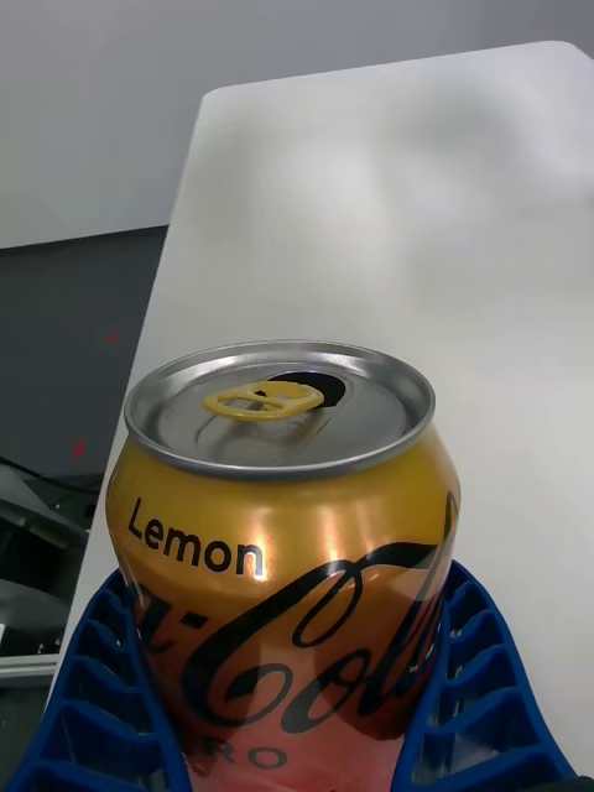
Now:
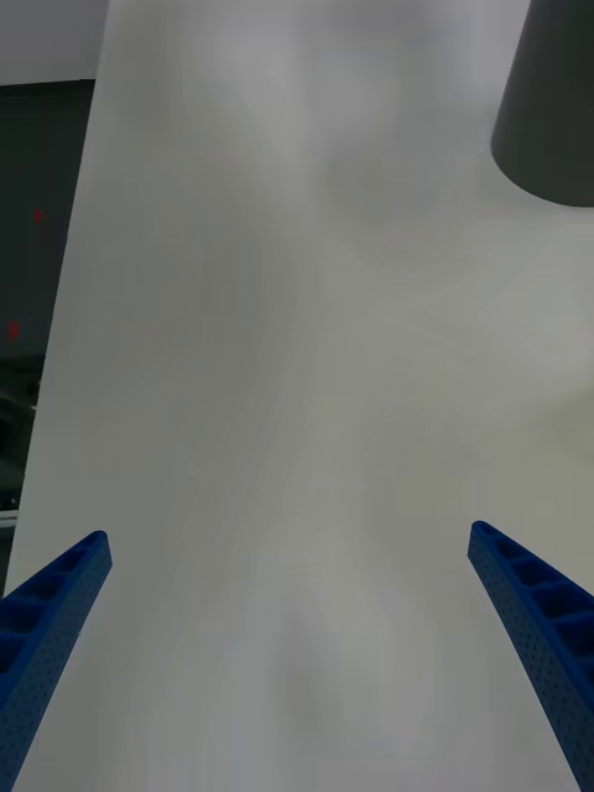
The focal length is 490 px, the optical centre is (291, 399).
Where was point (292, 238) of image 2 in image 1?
[383, 336]
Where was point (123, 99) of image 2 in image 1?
[199, 218]
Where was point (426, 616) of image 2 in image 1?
out of view
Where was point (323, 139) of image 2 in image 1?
[405, 237]
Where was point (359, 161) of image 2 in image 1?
[448, 255]
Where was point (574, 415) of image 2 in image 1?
out of view
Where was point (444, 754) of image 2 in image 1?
out of view
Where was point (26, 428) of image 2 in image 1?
[82, 555]
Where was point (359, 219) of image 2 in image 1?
[457, 313]
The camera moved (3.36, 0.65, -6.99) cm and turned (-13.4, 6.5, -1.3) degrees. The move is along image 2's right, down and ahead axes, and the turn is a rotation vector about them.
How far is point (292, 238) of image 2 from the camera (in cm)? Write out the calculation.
In image 1: (383, 336)
Lens distortion: small
With the camera's turn undone = (383, 336) rotated by (13.4, -6.5, 1.3) degrees = (333, 217)
Disparity in x = 333 - 292 = 41 px
Pixels from centre = 333 - 291 = 42 px
Depth = (focal length * move right - pixels from centre * move ahead) / disparity = (490 * 3.36 - 42 * (-6.99)) / 41 = (1646.4 - (-293.58)) / 41 = 1939.98 / 41 = 47.3 cm
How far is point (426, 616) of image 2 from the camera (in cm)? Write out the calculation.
In image 1: out of view, so can't triangulate
Depth: about 32.5 cm
